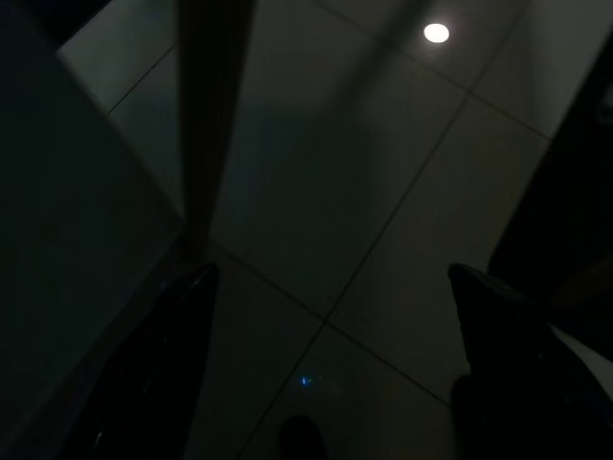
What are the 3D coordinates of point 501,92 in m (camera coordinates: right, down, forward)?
(0.421, -0.304, 0.860)

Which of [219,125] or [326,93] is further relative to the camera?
[326,93]

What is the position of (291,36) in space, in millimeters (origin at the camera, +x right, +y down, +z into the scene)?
(-44, -431, 869)

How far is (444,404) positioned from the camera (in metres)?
0.659

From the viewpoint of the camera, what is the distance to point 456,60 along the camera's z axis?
0.874 meters

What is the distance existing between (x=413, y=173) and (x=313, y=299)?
331 mm

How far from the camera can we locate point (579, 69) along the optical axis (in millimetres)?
884

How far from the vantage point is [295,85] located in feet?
2.760

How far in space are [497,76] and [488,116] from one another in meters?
0.106

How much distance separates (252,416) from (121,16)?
2.890 feet

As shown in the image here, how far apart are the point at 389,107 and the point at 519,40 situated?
362 mm

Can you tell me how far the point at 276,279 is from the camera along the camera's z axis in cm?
71.3

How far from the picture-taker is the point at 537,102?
33.78 inches

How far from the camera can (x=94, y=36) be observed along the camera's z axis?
856mm

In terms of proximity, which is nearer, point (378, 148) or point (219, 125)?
point (219, 125)

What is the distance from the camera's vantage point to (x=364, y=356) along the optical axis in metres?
0.680

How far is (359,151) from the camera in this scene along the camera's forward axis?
81.2 cm

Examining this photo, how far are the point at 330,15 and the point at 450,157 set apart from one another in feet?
1.393

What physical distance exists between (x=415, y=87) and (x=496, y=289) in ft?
2.791

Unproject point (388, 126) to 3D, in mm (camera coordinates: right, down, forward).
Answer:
(164, -221, 829)

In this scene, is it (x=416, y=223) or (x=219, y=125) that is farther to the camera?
(x=416, y=223)
